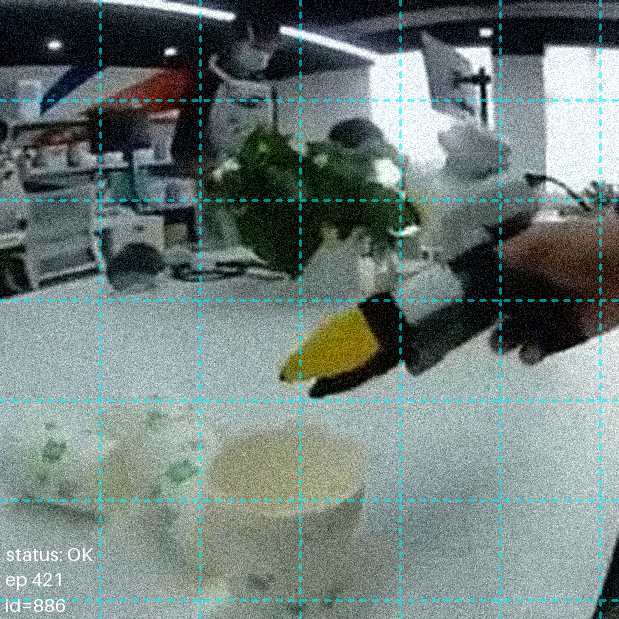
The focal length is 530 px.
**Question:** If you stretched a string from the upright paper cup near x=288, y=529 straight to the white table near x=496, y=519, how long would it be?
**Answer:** 8.1 inches

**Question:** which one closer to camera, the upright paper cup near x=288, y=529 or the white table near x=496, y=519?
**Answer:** The upright paper cup

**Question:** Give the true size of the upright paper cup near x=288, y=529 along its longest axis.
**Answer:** 3.7 inches

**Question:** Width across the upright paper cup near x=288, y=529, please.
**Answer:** 2.4 inches

